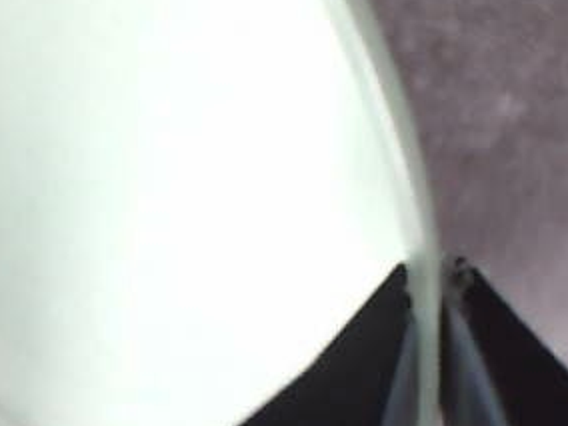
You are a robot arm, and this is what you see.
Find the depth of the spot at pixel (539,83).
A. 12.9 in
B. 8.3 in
B. 8.3 in
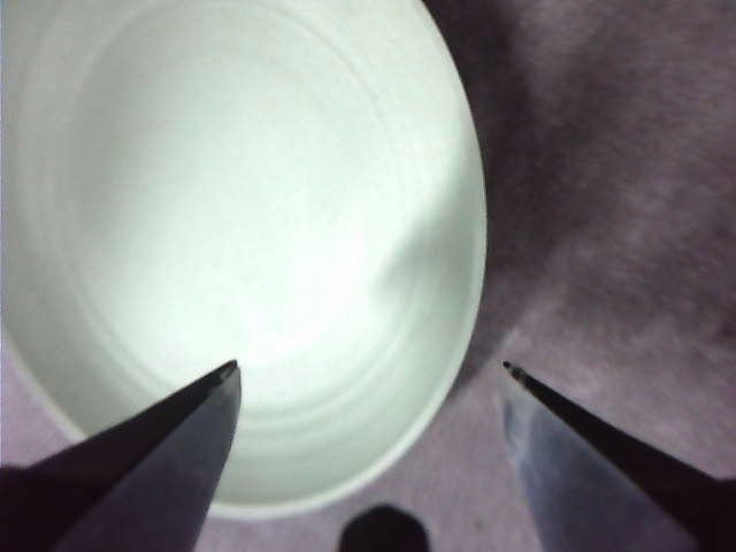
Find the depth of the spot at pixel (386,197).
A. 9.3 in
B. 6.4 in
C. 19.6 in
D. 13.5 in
B. 6.4 in
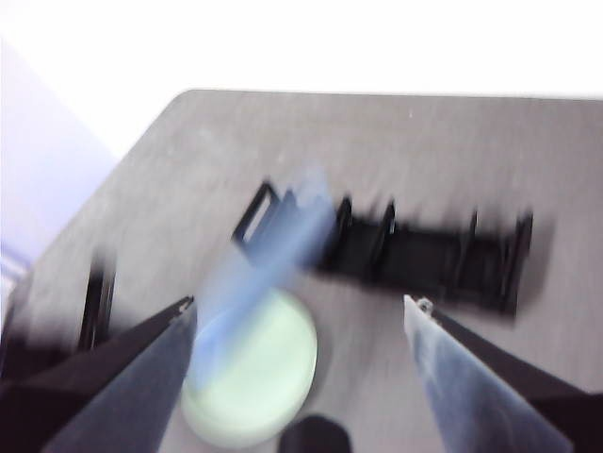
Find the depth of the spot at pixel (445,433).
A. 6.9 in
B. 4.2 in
B. 4.2 in
